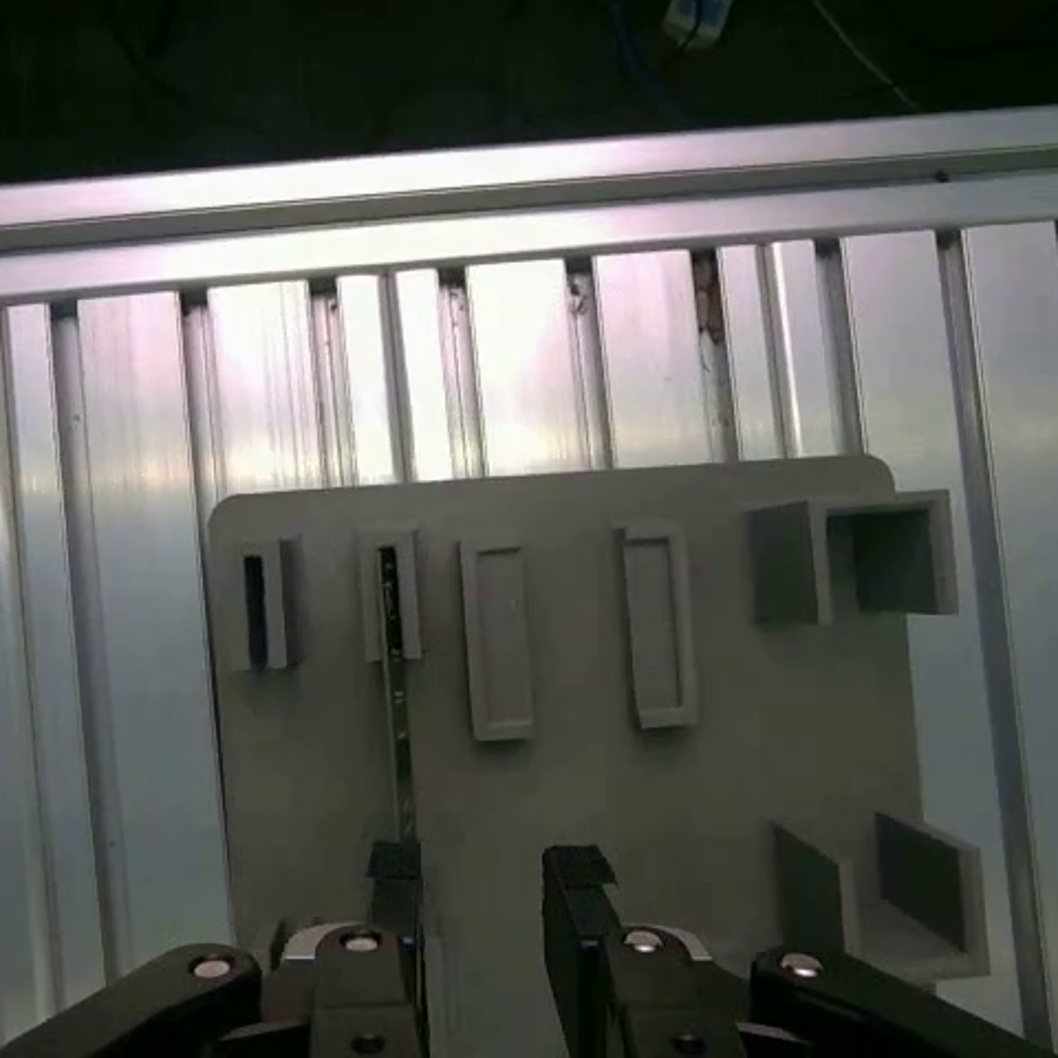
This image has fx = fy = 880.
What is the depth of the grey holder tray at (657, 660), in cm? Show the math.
True size ~ 20.5 cm
Edge pixels: (225, 787), (914, 739)
Size in pixels = sqrt((914 - 225)**2 + (787 - 739)**2) = 691 px
Distance = focal length * true size / size in pixels = 880 * 20.5 / 691 = 26.1 cm
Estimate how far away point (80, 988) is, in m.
0.257
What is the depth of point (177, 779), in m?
0.261
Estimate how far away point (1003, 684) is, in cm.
27.0
